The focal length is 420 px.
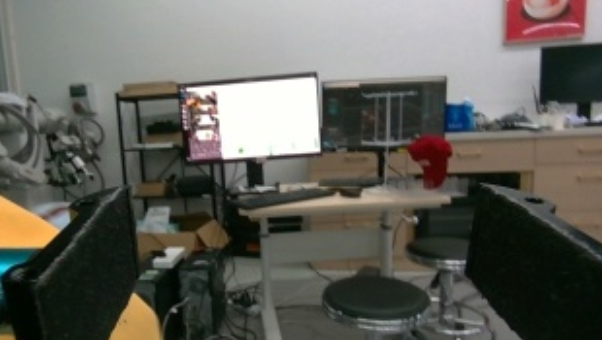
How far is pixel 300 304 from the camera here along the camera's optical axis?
2274mm

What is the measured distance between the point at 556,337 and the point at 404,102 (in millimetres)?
1877

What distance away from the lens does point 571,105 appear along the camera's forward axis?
292.9 centimetres

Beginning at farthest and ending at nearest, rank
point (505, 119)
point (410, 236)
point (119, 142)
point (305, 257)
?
point (119, 142)
point (505, 119)
point (410, 236)
point (305, 257)

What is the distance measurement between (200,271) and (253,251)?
123.3cm

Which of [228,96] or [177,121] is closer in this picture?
[228,96]

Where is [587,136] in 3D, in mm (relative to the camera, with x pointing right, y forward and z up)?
(1611, 2568, 182)

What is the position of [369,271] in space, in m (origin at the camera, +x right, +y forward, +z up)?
(0.412, 2.603, -0.619)

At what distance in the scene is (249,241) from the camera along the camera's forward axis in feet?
9.771

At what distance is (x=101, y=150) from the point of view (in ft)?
11.009

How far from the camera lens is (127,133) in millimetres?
3400

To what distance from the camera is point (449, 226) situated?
106.91 inches

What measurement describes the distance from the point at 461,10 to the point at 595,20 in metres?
0.814

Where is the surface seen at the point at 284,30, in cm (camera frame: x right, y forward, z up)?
(-13.1, 313.0, 101.5)

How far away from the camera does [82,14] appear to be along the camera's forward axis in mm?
3289

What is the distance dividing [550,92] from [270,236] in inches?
83.71

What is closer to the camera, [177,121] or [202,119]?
[202,119]

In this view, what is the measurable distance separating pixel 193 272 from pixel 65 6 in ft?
8.983

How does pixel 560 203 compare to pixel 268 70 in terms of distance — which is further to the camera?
pixel 268 70

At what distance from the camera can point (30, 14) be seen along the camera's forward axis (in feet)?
10.936

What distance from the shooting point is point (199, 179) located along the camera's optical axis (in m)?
3.248

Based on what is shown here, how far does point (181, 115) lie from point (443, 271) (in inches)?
49.35

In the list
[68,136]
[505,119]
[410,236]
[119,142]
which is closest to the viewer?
[410,236]
